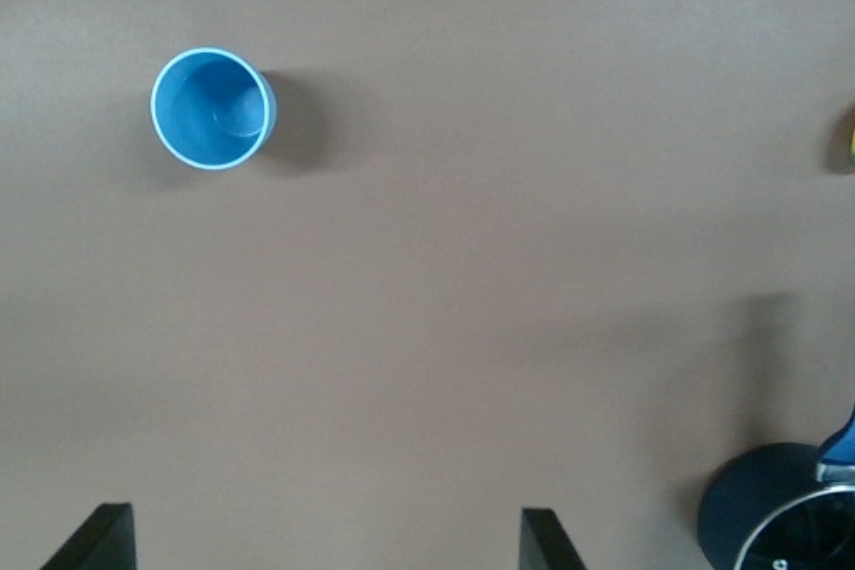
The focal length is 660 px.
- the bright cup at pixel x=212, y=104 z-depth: 53.0 centimetres
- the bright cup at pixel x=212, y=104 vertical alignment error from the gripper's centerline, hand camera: 16.3 centimetres up
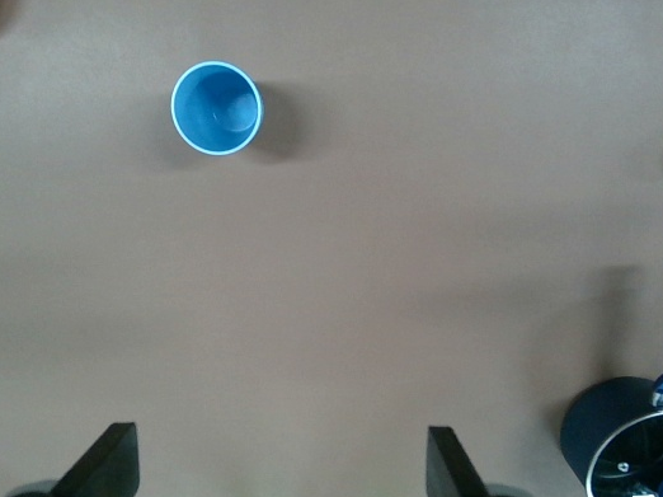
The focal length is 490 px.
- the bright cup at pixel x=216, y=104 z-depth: 52.4 centimetres
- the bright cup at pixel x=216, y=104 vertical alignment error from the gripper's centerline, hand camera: 18.1 centimetres up
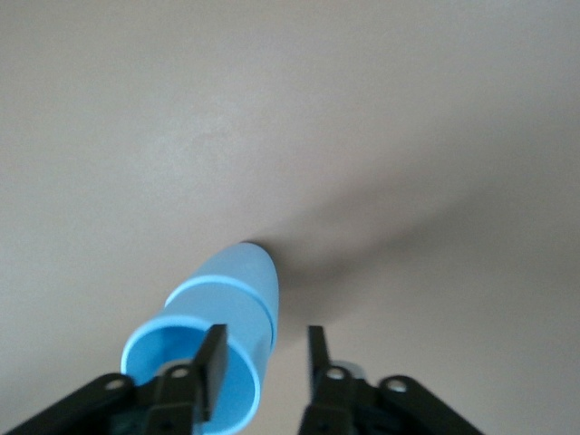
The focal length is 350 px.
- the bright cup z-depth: 21.5 centimetres
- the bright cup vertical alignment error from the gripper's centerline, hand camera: 1.0 centimetres up
